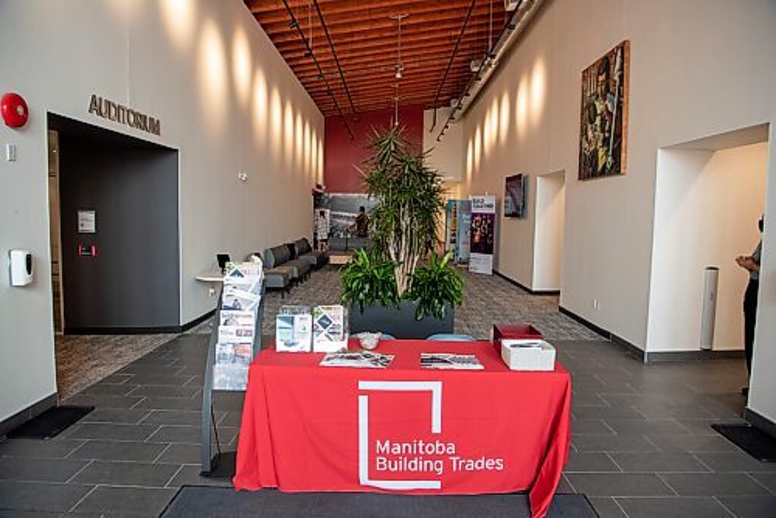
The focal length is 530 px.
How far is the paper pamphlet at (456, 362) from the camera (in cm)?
283.8
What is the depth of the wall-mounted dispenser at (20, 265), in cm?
376.2
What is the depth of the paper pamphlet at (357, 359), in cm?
281.6
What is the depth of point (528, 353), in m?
2.699
